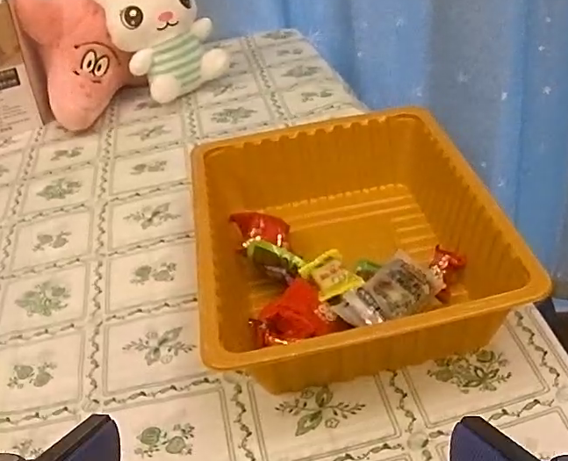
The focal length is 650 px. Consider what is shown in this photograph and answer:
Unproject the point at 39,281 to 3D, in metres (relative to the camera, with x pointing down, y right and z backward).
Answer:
(0.043, -0.217, -0.557)

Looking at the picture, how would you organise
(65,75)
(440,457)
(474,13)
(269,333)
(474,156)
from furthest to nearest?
(474,156)
(474,13)
(65,75)
(269,333)
(440,457)

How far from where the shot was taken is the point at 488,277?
17.41 inches

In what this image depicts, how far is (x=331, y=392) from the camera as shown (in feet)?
1.371

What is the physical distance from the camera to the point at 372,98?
3.700ft

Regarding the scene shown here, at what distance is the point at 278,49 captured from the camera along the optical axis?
927mm

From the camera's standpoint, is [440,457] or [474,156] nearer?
[440,457]

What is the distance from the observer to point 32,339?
1.636 ft

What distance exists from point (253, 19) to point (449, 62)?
0.334 metres

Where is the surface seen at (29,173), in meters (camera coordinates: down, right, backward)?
(-0.068, -0.293, -0.721)

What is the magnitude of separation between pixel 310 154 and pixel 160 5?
1.079 ft

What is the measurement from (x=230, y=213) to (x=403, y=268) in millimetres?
177

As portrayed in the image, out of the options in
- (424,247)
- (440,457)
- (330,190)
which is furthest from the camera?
(330,190)

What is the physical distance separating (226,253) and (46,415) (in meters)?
0.178

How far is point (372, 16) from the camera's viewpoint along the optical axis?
1.042 metres

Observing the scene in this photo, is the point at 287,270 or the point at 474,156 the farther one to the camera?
the point at 474,156

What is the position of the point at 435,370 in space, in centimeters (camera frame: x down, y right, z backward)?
(9.2, 10.0, -42.1)

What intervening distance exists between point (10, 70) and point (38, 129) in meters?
0.088

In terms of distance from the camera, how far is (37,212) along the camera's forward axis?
0.650 m

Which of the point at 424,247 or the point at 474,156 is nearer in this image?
the point at 424,247

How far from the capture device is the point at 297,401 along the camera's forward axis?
0.416 m

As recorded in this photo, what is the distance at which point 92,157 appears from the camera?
723mm

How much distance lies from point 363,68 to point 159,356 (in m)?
0.763
